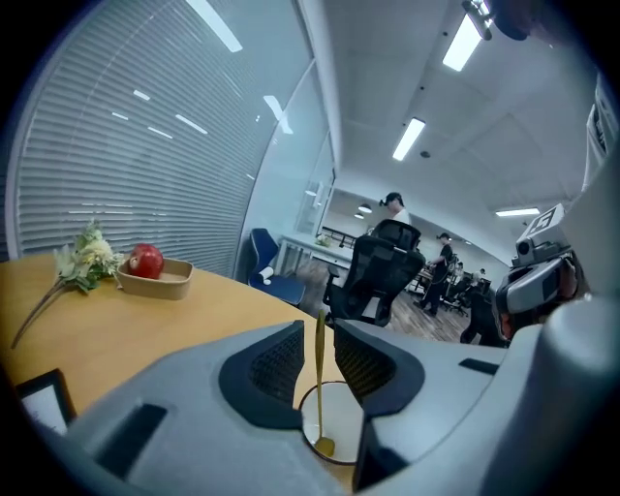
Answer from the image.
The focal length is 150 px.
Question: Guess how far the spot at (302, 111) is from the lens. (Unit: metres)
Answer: 1.02

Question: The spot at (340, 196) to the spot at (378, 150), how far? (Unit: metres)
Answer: 1.65

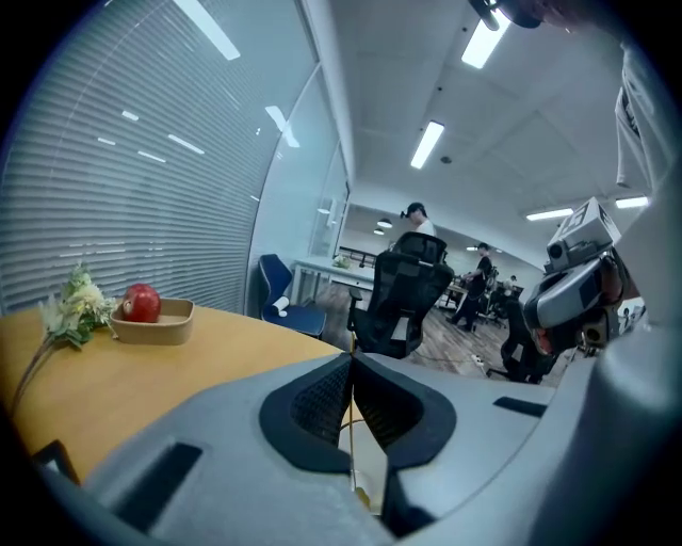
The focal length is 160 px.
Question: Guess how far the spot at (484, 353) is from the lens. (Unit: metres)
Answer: 1.76

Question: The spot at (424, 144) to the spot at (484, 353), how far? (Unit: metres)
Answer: 3.21

